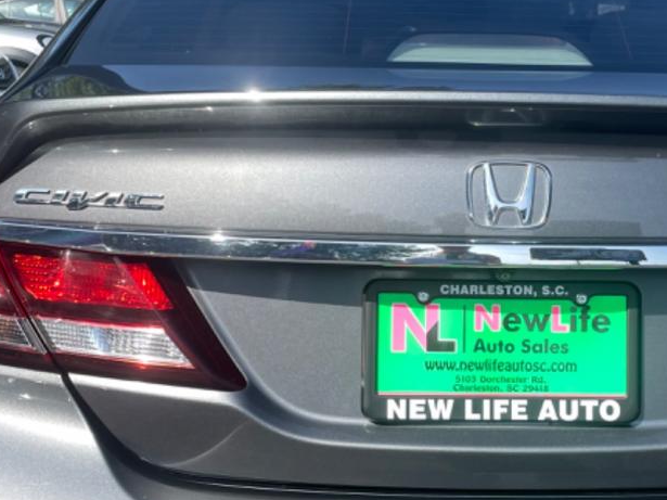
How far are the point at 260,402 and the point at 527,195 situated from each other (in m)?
0.48

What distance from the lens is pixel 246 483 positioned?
1934 millimetres

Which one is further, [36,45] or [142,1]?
[36,45]

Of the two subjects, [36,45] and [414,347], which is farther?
[36,45]

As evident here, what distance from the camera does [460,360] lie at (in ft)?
6.24

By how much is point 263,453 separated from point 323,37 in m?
0.88

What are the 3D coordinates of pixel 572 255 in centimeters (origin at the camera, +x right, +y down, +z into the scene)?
(33, 1, 184)

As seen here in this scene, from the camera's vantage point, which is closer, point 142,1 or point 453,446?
point 453,446

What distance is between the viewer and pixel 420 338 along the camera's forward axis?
1.90 m

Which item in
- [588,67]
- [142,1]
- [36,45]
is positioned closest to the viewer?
[588,67]

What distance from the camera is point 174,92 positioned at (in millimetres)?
2028

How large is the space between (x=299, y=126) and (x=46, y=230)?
40 cm

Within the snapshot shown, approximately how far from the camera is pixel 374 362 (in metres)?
1.91

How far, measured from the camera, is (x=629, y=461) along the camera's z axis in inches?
73.7

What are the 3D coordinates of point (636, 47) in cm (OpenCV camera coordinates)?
(56, -38, 244)

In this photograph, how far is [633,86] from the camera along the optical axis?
6.72 feet

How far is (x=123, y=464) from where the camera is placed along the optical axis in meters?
1.95

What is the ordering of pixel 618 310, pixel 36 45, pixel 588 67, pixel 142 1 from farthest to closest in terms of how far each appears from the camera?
pixel 36 45
pixel 142 1
pixel 588 67
pixel 618 310

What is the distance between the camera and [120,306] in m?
1.95

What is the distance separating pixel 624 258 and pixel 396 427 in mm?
407

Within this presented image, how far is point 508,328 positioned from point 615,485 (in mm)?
278

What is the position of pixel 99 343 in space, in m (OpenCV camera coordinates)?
(-0.34, 0.14, 1.97)

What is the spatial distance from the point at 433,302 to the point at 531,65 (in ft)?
1.85
